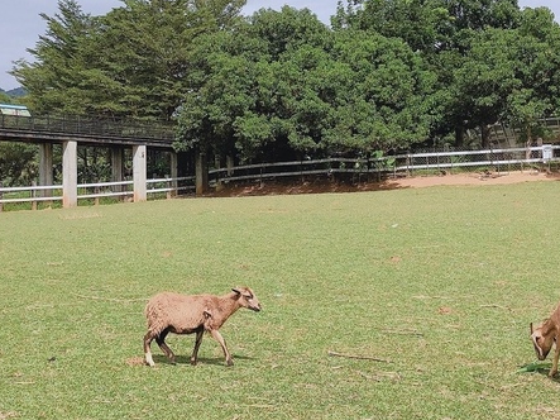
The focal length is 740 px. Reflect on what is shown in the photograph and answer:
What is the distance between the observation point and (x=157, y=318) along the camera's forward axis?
19.9ft

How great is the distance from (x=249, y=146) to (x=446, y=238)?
23421 millimetres

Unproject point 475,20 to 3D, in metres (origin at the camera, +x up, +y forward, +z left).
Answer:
(10.45, 41.16, -10.68)

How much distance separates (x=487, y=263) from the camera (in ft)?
40.2

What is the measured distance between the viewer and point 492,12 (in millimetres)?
40419

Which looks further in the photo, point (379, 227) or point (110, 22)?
point (110, 22)

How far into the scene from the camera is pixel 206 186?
4372 cm

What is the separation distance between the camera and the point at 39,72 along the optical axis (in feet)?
187

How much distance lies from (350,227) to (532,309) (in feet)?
33.1

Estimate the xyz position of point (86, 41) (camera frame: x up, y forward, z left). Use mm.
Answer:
(12910, 54455, 14787)

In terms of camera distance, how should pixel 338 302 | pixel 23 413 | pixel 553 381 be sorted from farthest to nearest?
pixel 338 302, pixel 553 381, pixel 23 413

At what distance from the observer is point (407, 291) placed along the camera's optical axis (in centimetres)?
988

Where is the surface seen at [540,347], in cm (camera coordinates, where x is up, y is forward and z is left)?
(-109, 628, -208)

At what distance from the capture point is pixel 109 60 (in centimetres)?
5230

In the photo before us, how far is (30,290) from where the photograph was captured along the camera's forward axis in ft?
32.6

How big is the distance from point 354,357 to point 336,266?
18.5 feet

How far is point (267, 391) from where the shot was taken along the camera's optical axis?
558 cm

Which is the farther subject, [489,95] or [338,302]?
[489,95]

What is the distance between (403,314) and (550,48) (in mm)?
29188

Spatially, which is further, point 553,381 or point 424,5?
point 424,5

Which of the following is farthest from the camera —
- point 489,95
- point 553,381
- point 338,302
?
point 489,95

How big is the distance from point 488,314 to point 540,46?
29.0 metres

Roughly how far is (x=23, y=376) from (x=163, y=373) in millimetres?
1120
